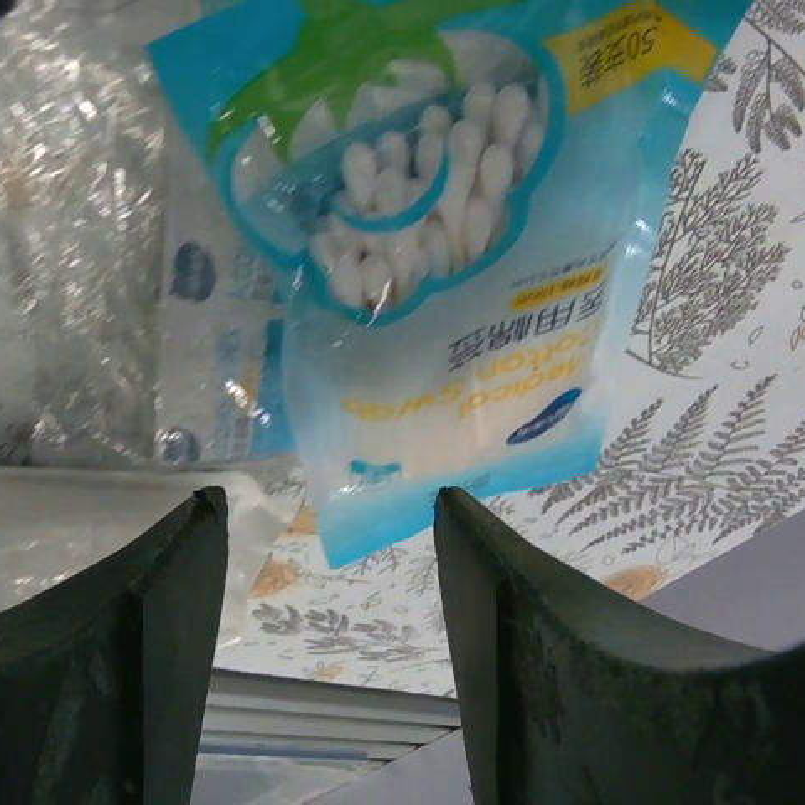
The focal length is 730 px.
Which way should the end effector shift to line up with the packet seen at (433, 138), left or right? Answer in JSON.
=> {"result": "right"}
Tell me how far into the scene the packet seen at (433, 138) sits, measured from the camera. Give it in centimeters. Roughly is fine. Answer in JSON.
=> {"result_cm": 12}
